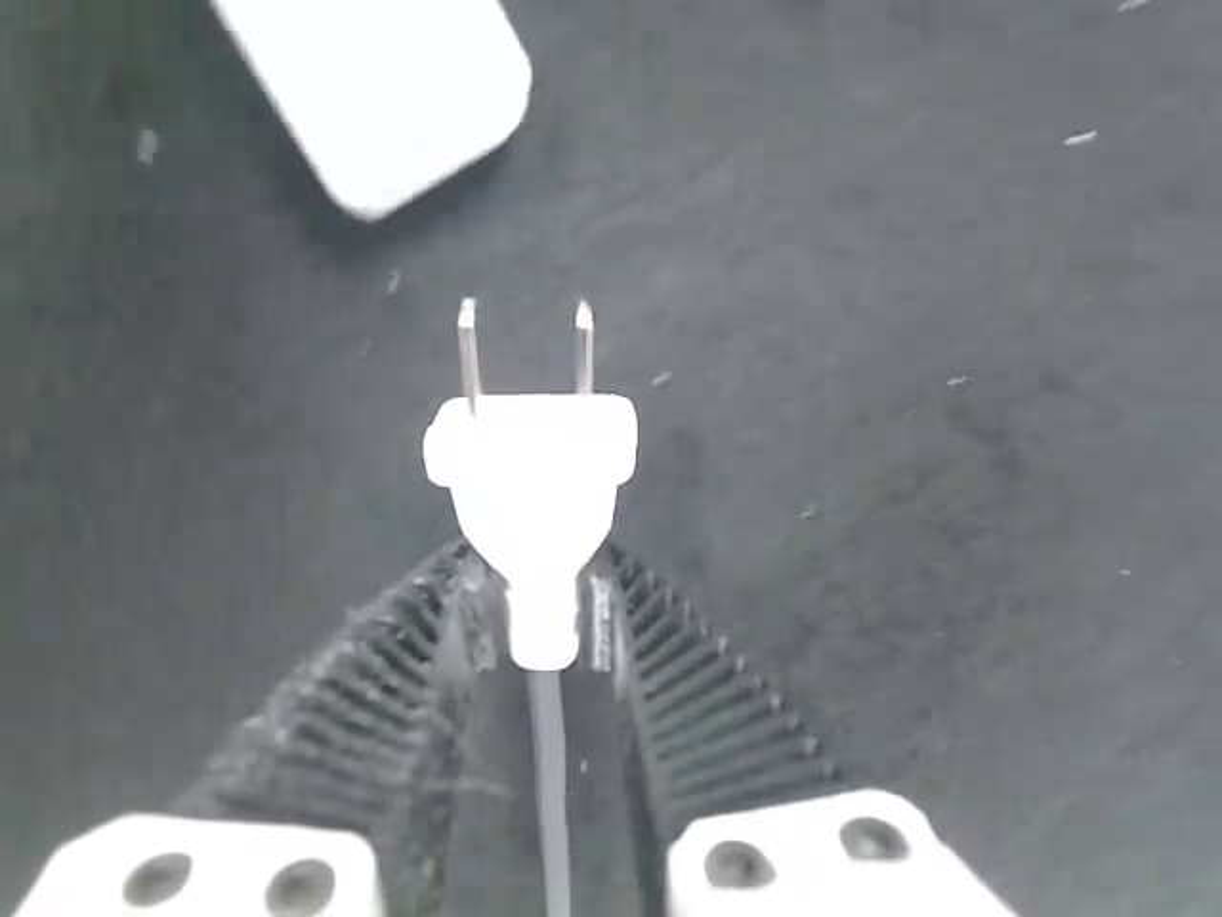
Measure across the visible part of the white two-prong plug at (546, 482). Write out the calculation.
True size ≈ 2.6 cm
Edges: (423, 448), (614, 502)
Apparent size = √((614 - 423)² + (502 - 448)²) = 198 px
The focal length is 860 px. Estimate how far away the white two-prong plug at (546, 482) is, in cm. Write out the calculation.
Distance = focal length · true size / apparent size = 860 · 2.6 / 198 = 11.3 cm
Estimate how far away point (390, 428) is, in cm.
14.9
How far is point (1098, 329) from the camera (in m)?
0.163
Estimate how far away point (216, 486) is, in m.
0.147
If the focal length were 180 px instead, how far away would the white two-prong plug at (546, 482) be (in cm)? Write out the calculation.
Distance = focal length · true size / apparent size = 180 · 2.6 / 198 = 2.4 cm
